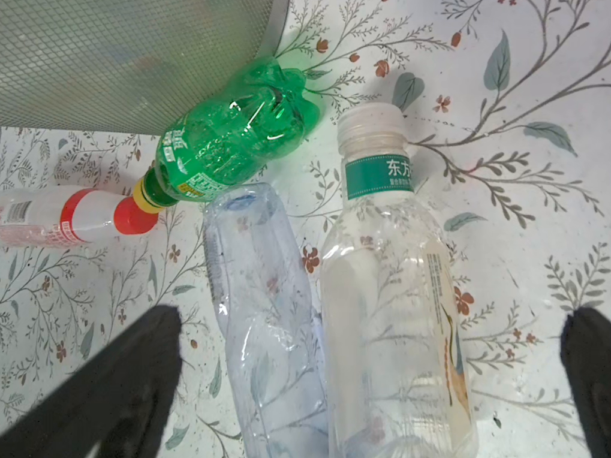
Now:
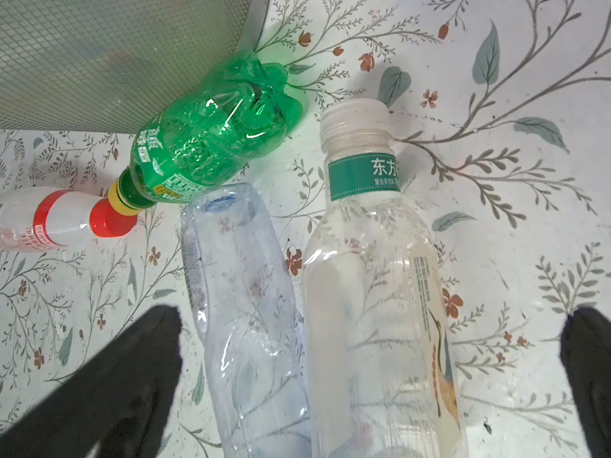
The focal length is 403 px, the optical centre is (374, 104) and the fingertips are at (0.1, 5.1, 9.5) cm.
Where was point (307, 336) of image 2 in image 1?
[323, 331]
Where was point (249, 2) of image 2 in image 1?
[270, 10]
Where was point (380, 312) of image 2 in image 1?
[393, 309]
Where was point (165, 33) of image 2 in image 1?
[191, 39]
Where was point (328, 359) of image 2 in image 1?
[343, 353]
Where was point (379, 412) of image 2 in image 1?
[393, 405]
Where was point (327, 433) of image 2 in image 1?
[343, 423]
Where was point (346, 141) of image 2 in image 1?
[362, 143]
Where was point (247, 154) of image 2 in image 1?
[267, 155]
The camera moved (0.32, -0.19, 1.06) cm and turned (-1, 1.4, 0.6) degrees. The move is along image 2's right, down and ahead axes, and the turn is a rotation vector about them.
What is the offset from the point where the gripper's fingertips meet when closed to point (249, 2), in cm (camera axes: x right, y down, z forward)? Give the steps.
In image 1: (270, 10)
Lens distortion: small
Without the rotation = (270, 10) rotated by (1, -1.4, -0.6) degrees = (258, 3)
Parallax in x = 258 − 249 = 9 px, too small to triangulate
Estimated depth ≈ 29.6 cm
Right of the camera ≈ -9.2 cm
Down from the camera ≈ -7.0 cm
From the fingertips = (right, down, depth) − fingertips = (-9.2, -7.0, 29.6) − (0.1, 5.1, 9.5) = (-9.3, -12.1, 20.1) cm
Between the fingers? no
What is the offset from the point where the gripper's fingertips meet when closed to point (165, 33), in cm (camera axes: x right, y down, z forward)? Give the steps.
In image 1: (191, 39)
Lens distortion: small
Without the rotation = (191, 39) rotated by (1, -1.4, -0.6) degrees = (178, 33)
Parallax in x = 178 − 165 = 13 px
Pixels from centre = 178 − 374 = -196 px
Depth = (focal length × move right − pixels from centre × move ahead) ÷ parallax = (403 × 0.32 − (-196) × 1.06) ÷ 13 = (128.96 − (-207.76)) ÷ 13 = 336.72 ÷ 13 = 25.9 cm
Right of the camera ≈ -13.5 cm
Down from the camera ≈ -4.3 cm
From the fingertips = (right, down, depth) − fingertips = (-13.5, -4.3, 25.9) − (0.1, 5.1, 9.5) = (-13.6, -9.4, 16.4) cm
Between the fingers? no
